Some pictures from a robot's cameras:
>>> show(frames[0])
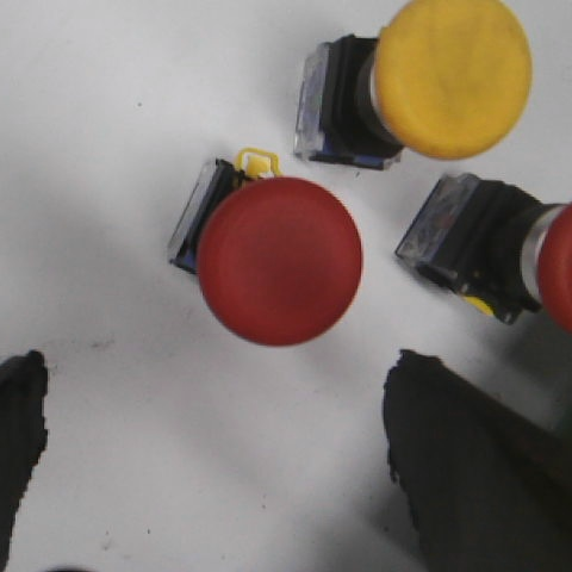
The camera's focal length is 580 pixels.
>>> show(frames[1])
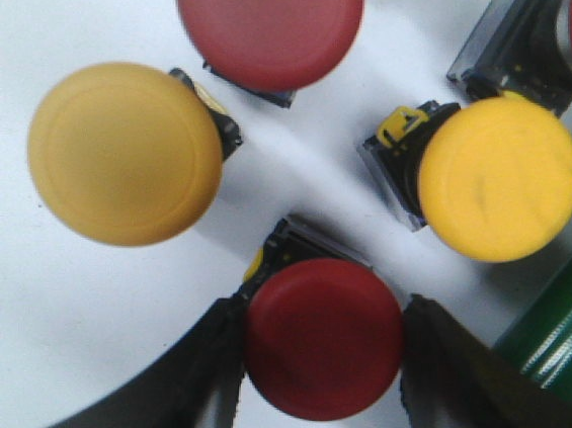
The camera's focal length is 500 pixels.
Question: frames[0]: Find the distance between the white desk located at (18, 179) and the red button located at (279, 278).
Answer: 10.3 centimetres.

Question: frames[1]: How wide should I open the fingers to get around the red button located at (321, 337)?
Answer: 3.8 centimetres.

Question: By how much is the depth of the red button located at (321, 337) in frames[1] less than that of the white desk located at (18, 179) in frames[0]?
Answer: 7.2 centimetres.

